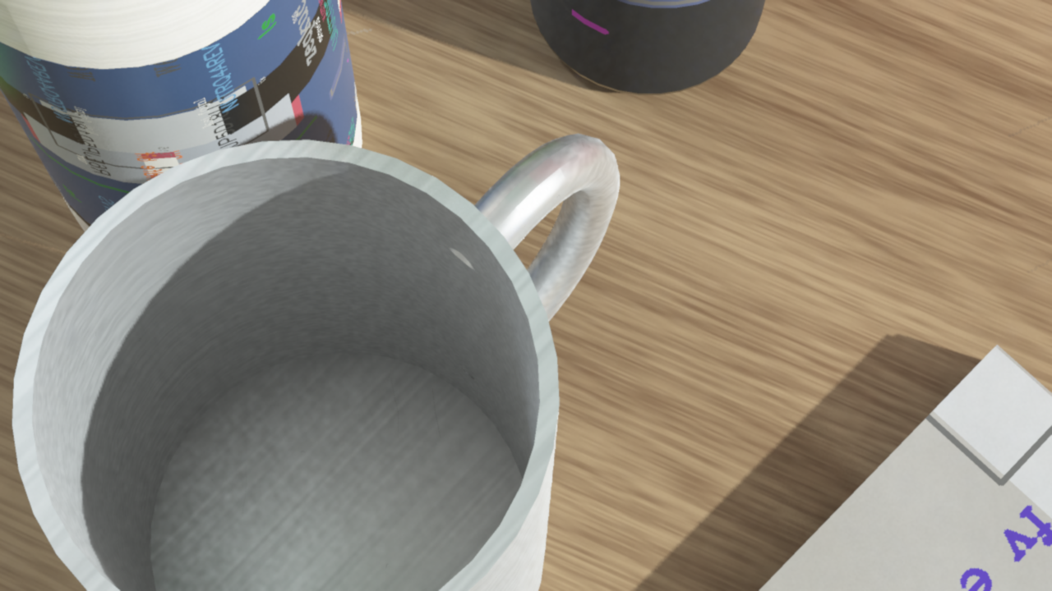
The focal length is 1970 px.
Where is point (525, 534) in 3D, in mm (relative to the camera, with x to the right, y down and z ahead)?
(0, 38, 310)

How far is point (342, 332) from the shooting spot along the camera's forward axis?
0.404 metres

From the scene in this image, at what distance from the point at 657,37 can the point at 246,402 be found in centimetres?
11.5

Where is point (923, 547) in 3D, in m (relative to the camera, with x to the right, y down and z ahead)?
(0.080, 0.051, 0.397)

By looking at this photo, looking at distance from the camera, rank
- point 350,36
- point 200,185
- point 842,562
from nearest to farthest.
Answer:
point 200,185
point 842,562
point 350,36

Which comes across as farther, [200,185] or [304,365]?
[304,365]

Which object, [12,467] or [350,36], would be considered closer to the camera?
[12,467]

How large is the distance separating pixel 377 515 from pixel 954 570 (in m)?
0.117

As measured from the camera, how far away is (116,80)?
1.074ft

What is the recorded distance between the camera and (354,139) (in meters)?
0.422

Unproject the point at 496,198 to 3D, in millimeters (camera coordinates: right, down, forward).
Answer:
(-5, -16, 330)

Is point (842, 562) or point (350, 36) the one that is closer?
point (842, 562)

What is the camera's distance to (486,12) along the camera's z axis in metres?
0.448

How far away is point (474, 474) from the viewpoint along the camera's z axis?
16.11 inches

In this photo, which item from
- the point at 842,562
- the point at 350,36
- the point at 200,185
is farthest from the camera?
the point at 350,36

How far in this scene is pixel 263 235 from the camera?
34.7cm

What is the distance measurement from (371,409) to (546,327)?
0.372 feet

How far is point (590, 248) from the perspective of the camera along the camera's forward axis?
0.383 meters

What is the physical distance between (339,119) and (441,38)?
2.15 inches

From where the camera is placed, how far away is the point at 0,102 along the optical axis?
17.30 inches

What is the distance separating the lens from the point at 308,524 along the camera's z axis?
405mm

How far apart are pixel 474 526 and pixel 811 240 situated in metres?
0.097

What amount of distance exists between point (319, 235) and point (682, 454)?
0.344 feet
